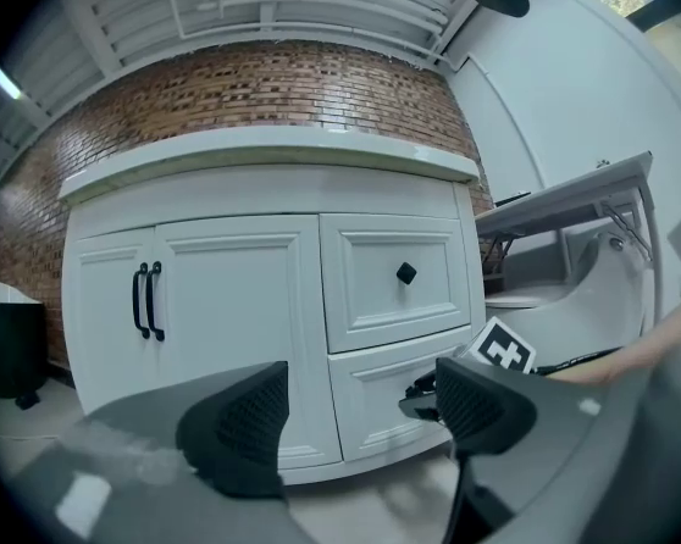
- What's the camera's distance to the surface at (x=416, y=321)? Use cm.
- 29.7 cm
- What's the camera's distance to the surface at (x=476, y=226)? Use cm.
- 56.3 cm
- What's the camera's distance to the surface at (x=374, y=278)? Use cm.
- 29.8 cm
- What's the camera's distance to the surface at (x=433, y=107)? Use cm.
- 90.9 cm
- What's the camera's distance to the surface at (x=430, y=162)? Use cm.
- 29.4 cm
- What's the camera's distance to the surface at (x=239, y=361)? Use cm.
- 25.7 cm
